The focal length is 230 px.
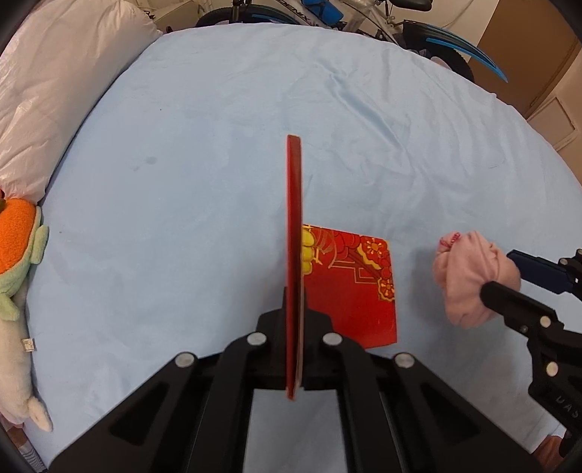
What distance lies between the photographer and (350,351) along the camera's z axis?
7.0 cm

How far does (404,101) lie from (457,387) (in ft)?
1.072

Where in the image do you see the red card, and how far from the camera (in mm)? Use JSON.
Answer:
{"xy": [350, 286], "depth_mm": 153}

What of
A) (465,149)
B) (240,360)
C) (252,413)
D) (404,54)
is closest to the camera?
(240,360)

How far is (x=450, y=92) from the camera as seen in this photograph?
0.808ft

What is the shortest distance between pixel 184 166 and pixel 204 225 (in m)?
0.071

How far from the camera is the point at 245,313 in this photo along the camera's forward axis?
0.541 feet

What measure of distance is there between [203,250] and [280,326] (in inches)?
4.57

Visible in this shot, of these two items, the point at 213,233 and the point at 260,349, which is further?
the point at 213,233

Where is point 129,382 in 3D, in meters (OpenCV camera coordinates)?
(-0.151, 0.135, 0.142)

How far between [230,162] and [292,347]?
179 mm

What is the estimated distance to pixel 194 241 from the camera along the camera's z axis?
18.2 centimetres

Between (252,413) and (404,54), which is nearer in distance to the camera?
(252,413)

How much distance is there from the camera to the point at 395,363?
64 mm

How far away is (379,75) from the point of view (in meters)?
0.249

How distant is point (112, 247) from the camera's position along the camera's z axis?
0.181 m

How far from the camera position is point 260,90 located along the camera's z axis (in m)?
0.237

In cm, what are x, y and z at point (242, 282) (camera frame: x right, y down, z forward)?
(-3.7, 3.5, 17.2)
